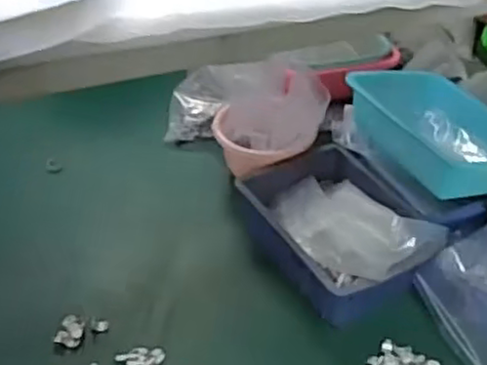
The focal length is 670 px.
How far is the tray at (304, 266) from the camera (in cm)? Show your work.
Edges: (273, 166), (399, 294)
Actual size ≈ 23.5 cm
Size in pixels = √((399 - 273)² + (294 - 166)²) = 180 px
Distance from the camera = focal length · actual size / size in pixels = 670 · 23.5 / 180 = 87.5 cm
